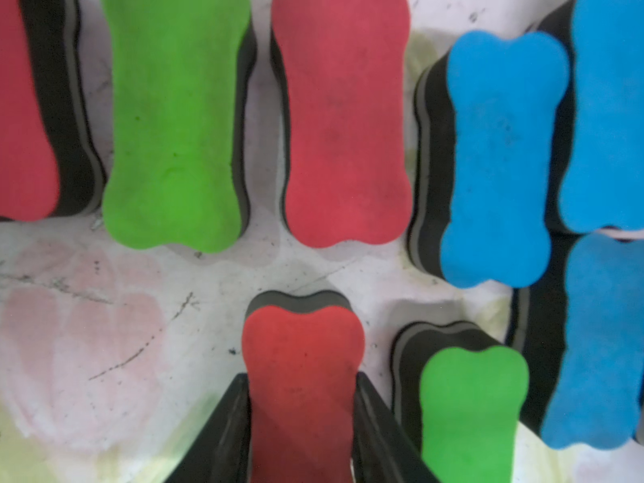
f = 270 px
> Estimate the camera's range to the point at (525, 263). (in metres) No need to be exact.
0.09
> Depth to the green eraser at (471, 409), please. (in metres) No need to be exact.
0.10
> Is the point at (404, 275) nearer to the camera than the point at (274, 330), or the other way round?
point at (274, 330)
